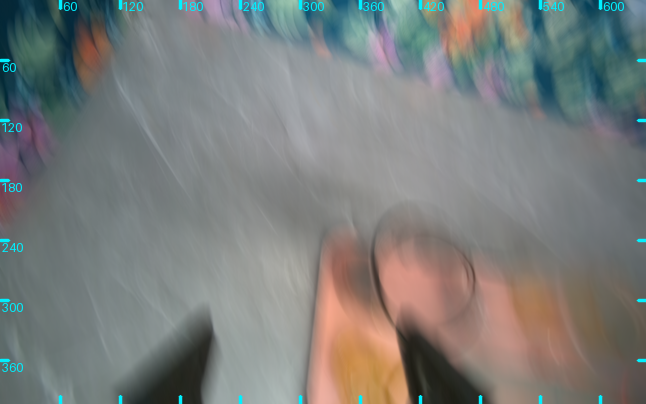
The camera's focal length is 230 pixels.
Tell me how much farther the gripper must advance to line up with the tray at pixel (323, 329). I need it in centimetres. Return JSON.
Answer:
{"answer_cm": 11.8}
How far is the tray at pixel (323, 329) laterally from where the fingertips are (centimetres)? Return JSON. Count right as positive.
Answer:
{"right_cm": 1.8}
